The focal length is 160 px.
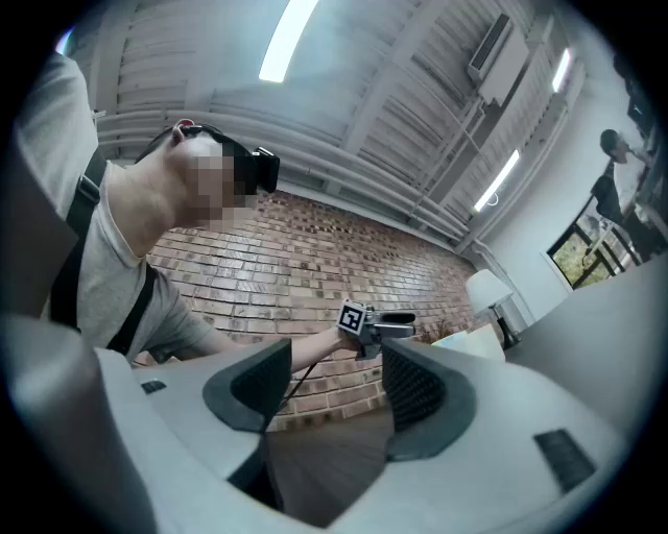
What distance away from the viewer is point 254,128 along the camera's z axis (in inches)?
41.02

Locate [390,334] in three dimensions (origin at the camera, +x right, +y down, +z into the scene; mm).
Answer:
(125, 156, 325)

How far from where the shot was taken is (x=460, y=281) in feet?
5.886

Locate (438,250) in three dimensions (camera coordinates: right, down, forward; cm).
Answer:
(160.0, -21.4, 217.0)

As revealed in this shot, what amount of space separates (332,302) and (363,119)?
5.414 ft

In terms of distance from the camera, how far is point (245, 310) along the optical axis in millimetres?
563

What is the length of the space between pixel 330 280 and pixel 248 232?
1.795 feet

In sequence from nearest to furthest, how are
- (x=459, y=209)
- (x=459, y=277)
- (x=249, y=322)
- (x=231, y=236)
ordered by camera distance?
1. (x=249, y=322)
2. (x=231, y=236)
3. (x=459, y=277)
4. (x=459, y=209)

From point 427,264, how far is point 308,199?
1423mm

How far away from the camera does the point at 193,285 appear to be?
1.710 feet

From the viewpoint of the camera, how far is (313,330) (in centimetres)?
63.3

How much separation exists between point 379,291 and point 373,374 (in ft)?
1.641

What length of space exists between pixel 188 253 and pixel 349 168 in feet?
5.058

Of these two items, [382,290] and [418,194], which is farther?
[418,194]

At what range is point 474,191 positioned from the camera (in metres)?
2.070

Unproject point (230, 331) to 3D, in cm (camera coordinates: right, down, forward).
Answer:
(-38.1, 24.2, 48.7)

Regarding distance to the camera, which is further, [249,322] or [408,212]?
[408,212]

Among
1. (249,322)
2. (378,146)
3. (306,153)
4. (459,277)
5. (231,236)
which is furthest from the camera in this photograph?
(459,277)

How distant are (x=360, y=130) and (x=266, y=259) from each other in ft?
4.890

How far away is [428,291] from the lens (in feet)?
4.046

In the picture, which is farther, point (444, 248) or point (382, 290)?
point (444, 248)

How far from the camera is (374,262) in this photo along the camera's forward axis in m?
1.159

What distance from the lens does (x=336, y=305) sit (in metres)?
0.769
